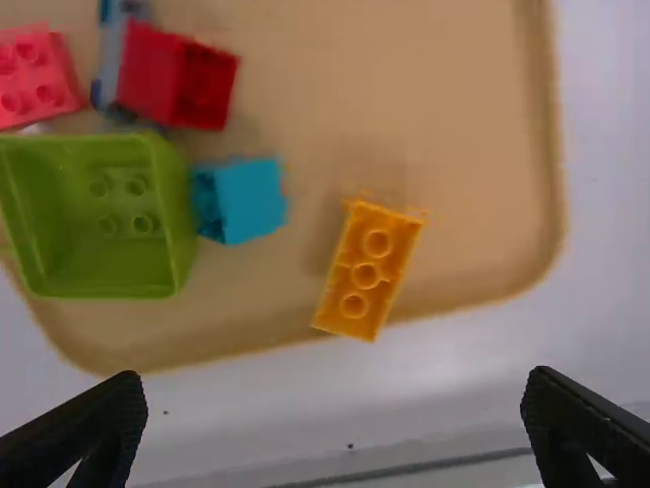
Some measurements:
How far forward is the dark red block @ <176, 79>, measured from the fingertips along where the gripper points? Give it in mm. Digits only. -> 89
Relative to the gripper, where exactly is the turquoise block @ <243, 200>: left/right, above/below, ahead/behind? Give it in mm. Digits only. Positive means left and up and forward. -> [+39, +17, +89]
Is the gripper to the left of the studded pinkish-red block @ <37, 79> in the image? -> no
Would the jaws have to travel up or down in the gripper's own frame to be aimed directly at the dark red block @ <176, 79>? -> up
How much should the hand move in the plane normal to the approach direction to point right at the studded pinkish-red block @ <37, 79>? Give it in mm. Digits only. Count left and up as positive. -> [+124, +63]
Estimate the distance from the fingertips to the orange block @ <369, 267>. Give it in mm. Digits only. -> 89
